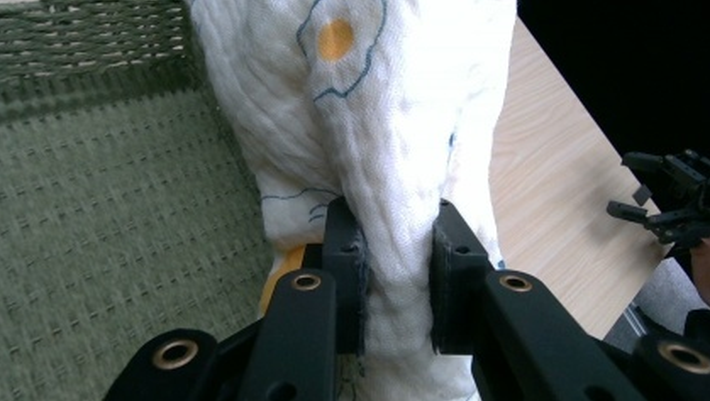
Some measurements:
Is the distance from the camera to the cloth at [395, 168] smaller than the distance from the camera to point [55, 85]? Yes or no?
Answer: yes
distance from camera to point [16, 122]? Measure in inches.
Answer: 10.5 inches
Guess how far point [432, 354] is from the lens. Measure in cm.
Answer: 9.4 centimetres
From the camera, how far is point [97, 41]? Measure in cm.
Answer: 27.7 centimetres
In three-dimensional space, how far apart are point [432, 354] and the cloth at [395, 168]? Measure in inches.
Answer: 1.9 inches
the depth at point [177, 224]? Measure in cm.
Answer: 28.3 centimetres
